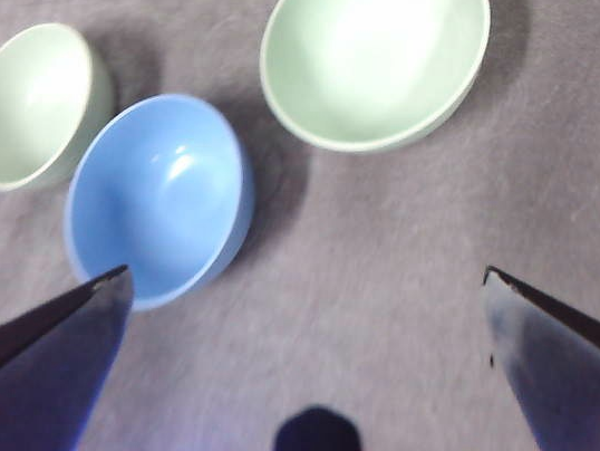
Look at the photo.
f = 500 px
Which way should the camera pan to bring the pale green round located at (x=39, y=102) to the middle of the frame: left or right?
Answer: left
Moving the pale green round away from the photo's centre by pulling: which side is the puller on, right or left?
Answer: left
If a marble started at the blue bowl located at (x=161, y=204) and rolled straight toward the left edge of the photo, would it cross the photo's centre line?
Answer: no
